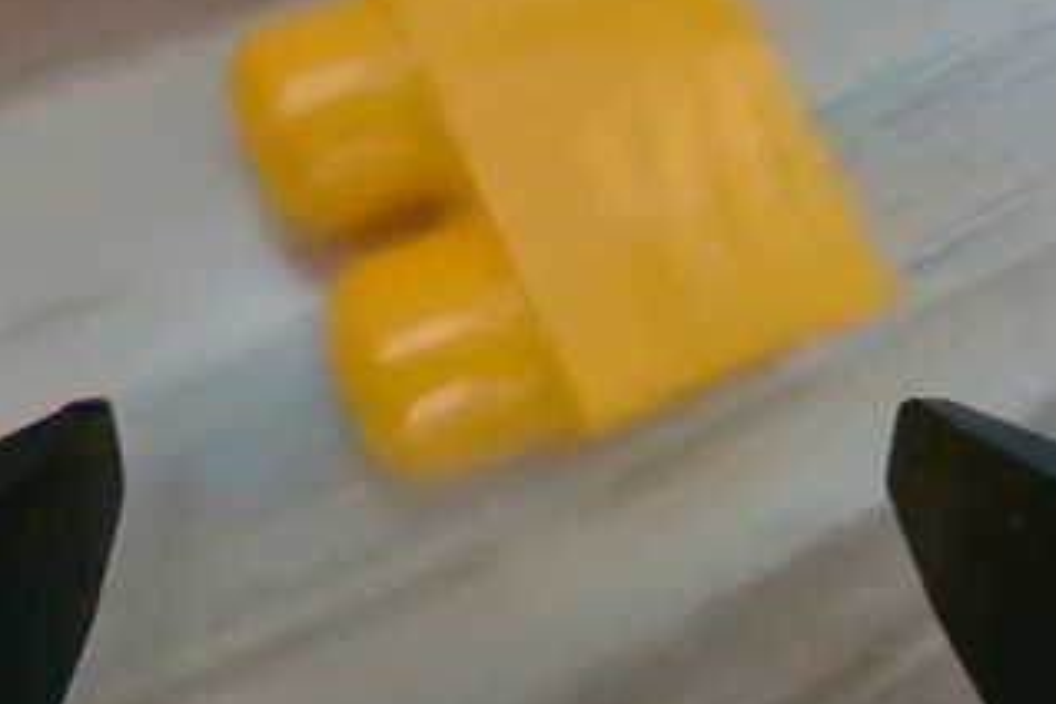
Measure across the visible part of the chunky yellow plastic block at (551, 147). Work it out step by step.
Actual size ≈ 6.1 cm
Edge pixels: (342, 241), (767, 52)
Apparent size = √((767 − 342)² + (241 − 52)²) = 465 px
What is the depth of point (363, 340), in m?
0.12
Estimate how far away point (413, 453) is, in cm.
12.3
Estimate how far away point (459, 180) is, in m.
0.13
